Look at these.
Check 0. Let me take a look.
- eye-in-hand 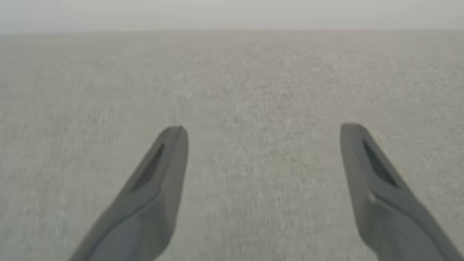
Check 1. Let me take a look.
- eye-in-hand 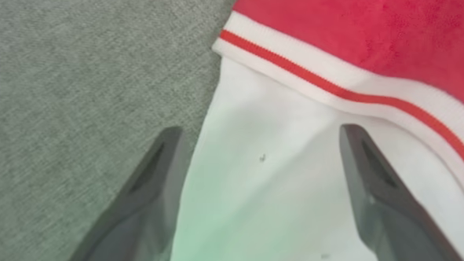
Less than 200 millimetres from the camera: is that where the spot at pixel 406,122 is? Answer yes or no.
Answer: Yes
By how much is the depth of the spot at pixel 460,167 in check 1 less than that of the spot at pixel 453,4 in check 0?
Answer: 477 millimetres
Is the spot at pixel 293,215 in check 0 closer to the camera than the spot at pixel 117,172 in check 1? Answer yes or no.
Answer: No
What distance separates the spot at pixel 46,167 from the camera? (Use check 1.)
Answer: 156 millimetres
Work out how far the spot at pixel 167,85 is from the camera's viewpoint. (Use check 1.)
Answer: 158 millimetres
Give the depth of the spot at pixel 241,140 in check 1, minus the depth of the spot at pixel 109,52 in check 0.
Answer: -172 millimetres
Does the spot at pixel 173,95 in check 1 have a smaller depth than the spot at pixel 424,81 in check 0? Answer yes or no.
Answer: Yes
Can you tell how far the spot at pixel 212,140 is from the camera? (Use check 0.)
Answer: 248 millimetres
